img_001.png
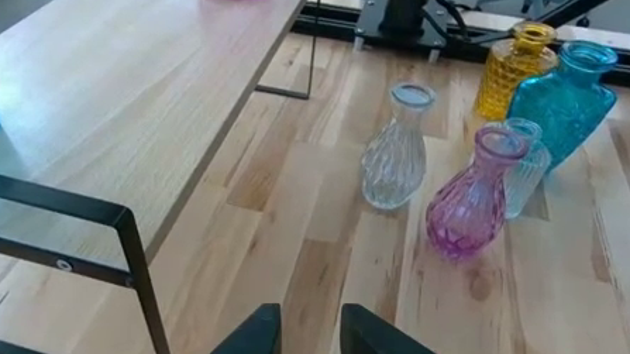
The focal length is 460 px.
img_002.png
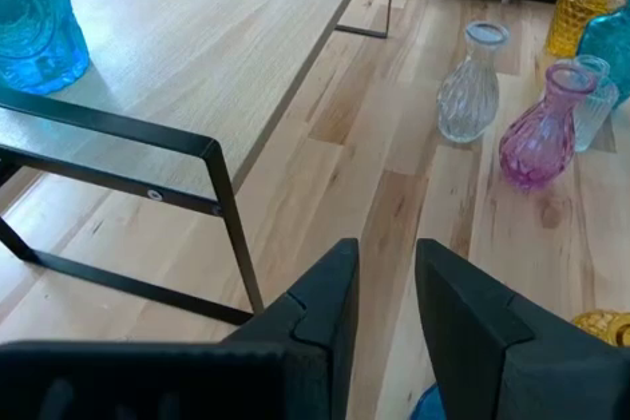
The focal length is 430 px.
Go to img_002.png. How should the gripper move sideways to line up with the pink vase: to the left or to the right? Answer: Right
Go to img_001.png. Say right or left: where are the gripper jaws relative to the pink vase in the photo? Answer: Left
